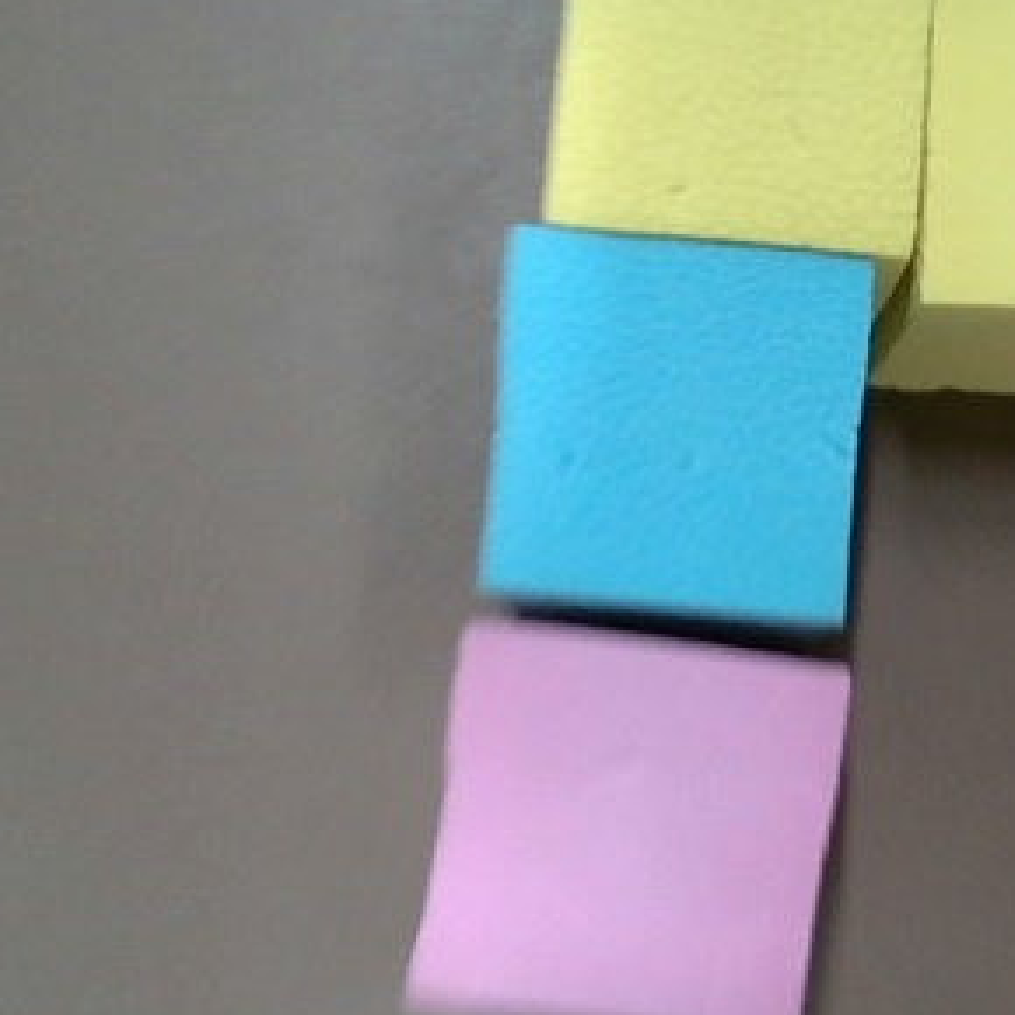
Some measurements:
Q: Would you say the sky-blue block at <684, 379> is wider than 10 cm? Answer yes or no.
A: no
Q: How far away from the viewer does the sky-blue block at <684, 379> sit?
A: 21.5 cm
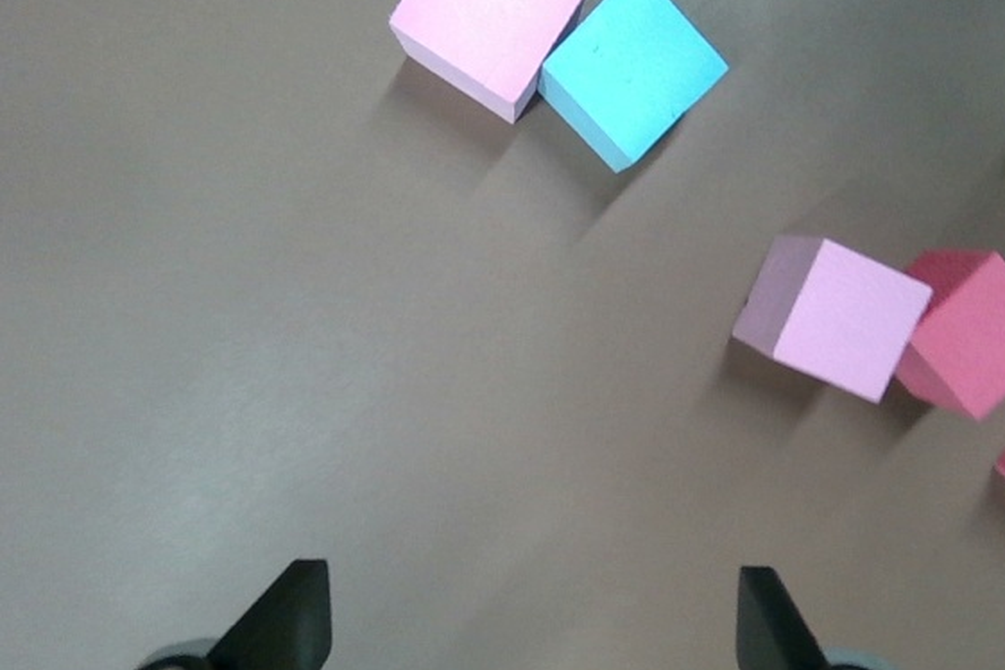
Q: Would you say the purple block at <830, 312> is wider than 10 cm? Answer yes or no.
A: no
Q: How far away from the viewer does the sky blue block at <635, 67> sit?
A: 30.1 cm
